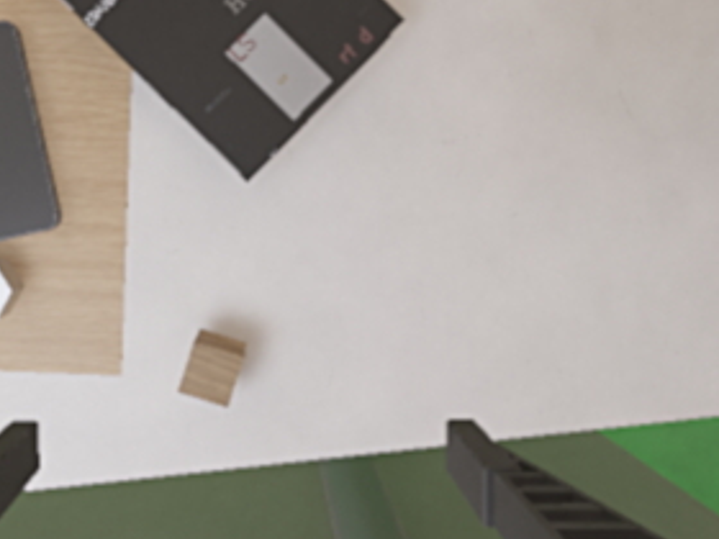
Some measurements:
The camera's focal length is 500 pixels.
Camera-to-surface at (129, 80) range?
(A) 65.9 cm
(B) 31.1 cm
(B) 31.1 cm
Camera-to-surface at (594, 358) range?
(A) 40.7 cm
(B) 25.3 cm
(A) 40.7 cm
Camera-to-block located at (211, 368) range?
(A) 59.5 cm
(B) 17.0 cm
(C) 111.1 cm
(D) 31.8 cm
(D) 31.8 cm
